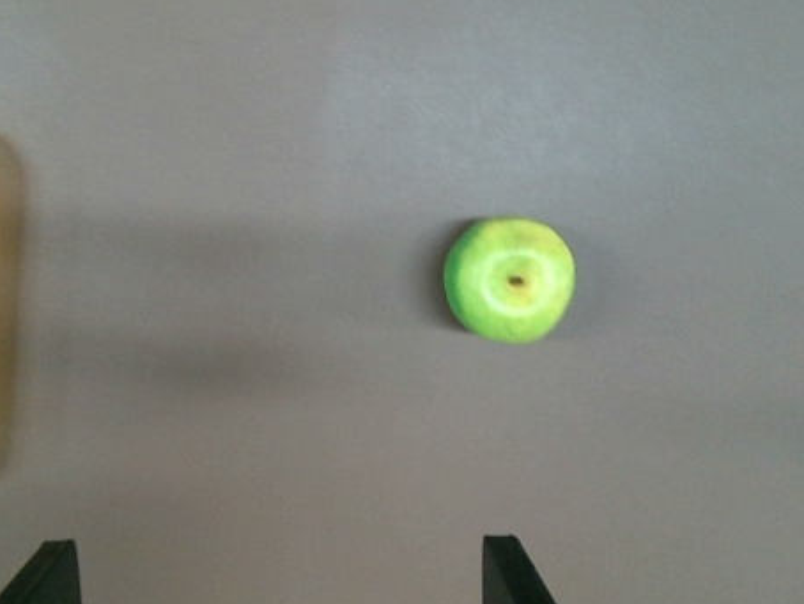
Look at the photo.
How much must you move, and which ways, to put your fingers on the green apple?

Right by 12.1 centimetres; up by 4.9 centimetres; forward by 24.6 centimetres.

